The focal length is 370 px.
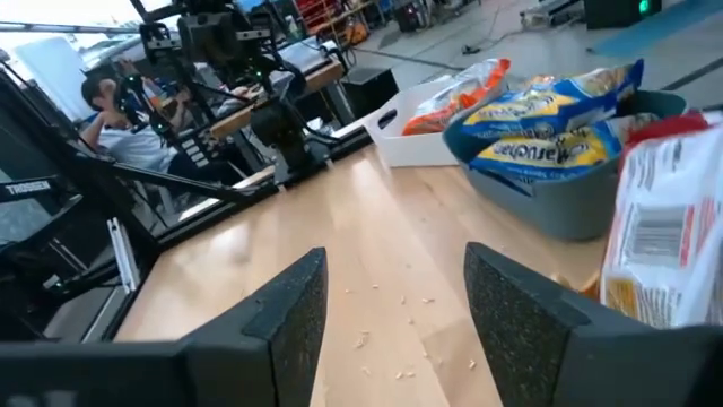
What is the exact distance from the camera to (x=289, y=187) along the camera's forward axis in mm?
734

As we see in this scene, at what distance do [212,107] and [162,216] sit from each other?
1.311 meters

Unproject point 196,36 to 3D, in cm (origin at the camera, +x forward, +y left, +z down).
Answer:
(49.2, 22.2, -22.7)

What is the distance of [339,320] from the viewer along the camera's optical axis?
37.6cm

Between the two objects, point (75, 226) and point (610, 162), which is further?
point (75, 226)

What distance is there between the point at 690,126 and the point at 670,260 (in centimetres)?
7.5

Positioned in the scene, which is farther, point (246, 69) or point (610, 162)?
point (246, 69)

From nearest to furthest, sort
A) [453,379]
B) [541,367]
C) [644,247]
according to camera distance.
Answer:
[541,367] → [644,247] → [453,379]

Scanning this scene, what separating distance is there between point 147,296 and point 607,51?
291.3 centimetres

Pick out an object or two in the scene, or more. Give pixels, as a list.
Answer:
- person [106, 102]

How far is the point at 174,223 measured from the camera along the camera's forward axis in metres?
0.764

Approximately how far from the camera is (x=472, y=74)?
507mm

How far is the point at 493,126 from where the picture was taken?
0.383m

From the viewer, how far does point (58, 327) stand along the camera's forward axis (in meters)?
0.625

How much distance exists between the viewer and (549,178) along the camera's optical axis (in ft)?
1.062

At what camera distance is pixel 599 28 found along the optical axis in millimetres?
2690

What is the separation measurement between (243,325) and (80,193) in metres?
0.755

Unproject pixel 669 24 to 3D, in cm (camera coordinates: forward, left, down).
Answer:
(235.7, -199.8, -116.8)
